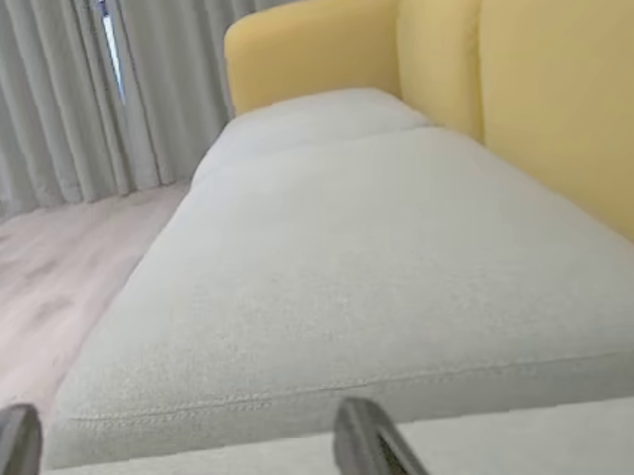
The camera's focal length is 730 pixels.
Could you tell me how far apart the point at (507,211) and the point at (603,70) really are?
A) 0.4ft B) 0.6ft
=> B)
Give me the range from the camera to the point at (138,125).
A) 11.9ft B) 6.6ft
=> A)
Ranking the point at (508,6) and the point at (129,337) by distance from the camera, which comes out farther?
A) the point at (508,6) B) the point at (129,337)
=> A)
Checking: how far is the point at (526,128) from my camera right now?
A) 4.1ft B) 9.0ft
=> A)
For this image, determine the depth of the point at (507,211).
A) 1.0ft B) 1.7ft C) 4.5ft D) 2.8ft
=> D)
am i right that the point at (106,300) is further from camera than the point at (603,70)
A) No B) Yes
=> B)
